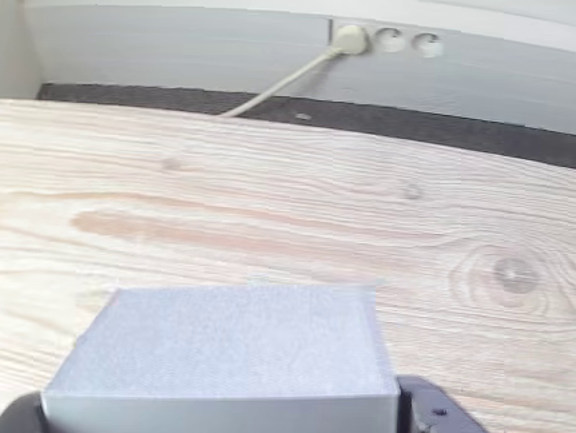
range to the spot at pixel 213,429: 4.3 inches
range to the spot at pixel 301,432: 4.3 inches
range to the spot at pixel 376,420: 4.2 inches
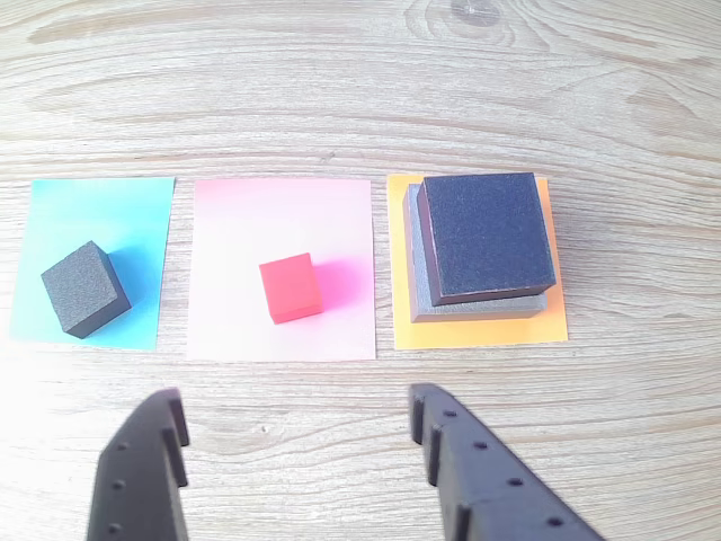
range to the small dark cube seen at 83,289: 11.7 inches
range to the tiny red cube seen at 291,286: 11.5 inches
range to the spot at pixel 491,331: 12.4 inches
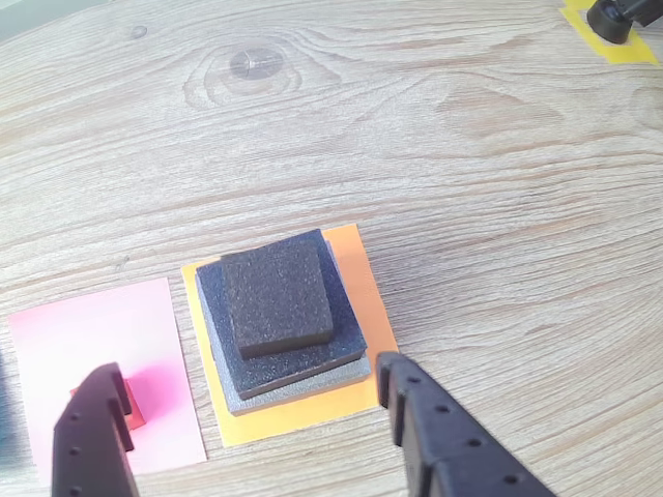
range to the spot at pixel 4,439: 11.2 inches
